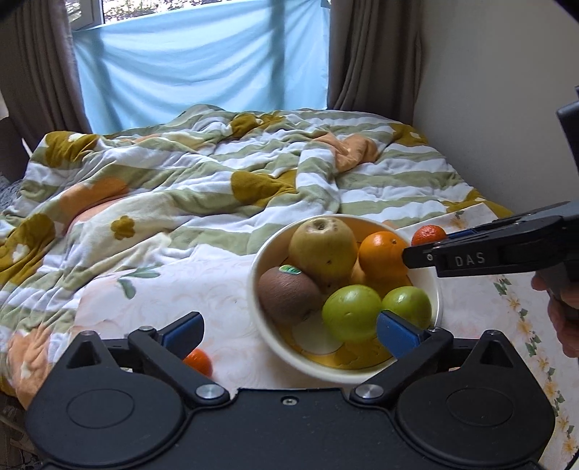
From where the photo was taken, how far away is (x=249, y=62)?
1.095m

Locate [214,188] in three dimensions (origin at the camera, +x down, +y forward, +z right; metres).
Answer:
(-0.163, 0.649, -0.190)

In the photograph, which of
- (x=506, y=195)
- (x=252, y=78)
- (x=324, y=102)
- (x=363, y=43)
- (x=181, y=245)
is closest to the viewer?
(x=181, y=245)

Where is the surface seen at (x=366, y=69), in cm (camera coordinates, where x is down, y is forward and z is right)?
(-88.9, 104.9, 37.0)

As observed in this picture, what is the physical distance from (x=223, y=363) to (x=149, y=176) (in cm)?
69.2

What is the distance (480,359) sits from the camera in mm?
68

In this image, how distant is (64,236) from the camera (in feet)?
1.970

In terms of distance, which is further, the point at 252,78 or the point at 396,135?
the point at 252,78

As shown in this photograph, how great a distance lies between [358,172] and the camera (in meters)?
0.791

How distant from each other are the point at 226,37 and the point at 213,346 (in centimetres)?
136.3

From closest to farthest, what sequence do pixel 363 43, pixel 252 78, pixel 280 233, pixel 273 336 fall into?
pixel 273 336 → pixel 280 233 → pixel 363 43 → pixel 252 78

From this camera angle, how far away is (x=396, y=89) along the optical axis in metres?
1.138

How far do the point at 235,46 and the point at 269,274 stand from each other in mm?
1303

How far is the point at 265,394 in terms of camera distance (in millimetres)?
61

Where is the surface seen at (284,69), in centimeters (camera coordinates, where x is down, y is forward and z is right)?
(-94.5, 116.2, -3.0)

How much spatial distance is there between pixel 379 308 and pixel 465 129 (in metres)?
1.049

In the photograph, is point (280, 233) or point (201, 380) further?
point (280, 233)

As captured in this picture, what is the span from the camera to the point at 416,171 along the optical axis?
2.549 ft

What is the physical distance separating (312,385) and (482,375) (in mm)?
189

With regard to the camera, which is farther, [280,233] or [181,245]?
[181,245]

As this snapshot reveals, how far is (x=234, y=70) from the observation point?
1.111 meters

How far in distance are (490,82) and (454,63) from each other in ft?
0.727

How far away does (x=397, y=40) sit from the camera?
0.927m
